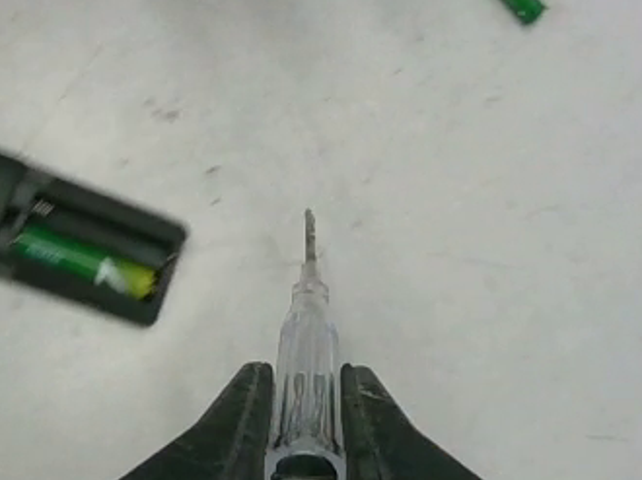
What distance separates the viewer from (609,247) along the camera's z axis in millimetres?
322

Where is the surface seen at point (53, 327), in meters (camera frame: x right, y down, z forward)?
(-0.087, 0.029, 0.246)

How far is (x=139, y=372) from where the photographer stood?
253mm

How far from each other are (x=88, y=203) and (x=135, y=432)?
0.076 meters

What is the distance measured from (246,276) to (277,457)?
15.3cm

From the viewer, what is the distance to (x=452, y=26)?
313mm

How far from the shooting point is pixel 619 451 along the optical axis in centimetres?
30.9

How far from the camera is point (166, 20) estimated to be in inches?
10.82

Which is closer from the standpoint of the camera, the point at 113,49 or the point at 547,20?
the point at 113,49

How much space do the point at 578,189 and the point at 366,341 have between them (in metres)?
0.115

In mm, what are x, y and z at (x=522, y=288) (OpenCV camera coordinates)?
(80, 20, 305)

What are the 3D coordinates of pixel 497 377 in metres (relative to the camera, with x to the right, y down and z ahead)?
(0.068, 0.054, 0.295)

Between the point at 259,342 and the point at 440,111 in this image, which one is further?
the point at 440,111

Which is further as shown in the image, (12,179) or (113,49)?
(113,49)

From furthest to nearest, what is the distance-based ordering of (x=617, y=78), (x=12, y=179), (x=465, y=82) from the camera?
(x=617, y=78), (x=465, y=82), (x=12, y=179)

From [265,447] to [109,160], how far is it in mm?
174

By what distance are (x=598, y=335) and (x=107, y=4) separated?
228mm

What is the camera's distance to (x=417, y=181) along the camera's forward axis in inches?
11.70

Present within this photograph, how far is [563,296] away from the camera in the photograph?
0.311m

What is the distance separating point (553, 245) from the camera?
31.3 centimetres

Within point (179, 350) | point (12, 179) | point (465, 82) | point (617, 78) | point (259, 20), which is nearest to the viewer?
point (12, 179)

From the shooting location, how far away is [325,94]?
29.0 cm

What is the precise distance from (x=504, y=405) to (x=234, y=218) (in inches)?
4.99
